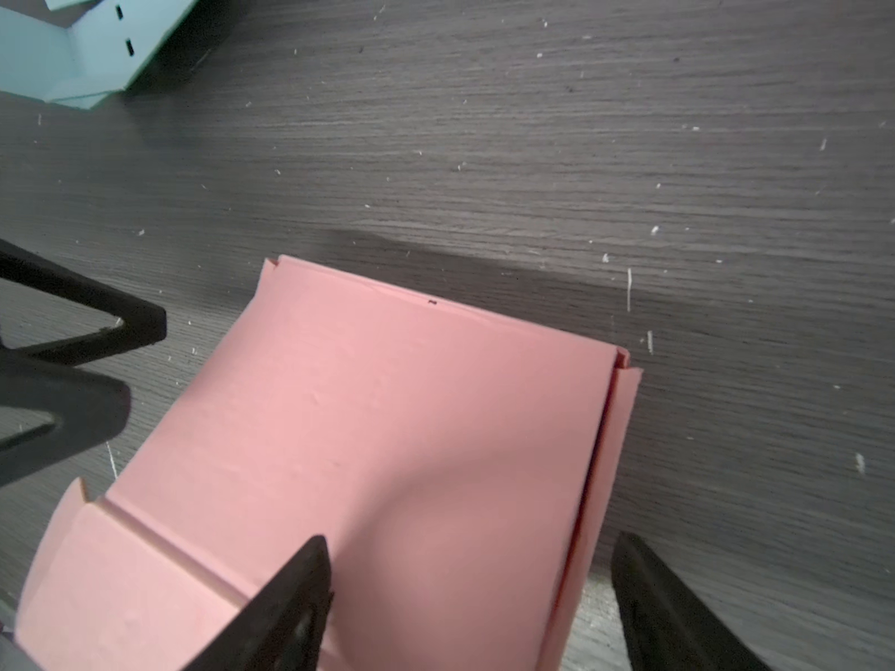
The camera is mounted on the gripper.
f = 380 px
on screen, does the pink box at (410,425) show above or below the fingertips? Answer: above
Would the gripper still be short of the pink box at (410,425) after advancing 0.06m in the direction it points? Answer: no
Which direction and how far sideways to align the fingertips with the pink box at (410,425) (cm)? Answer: 2.1cm to the left
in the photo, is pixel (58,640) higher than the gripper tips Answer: no
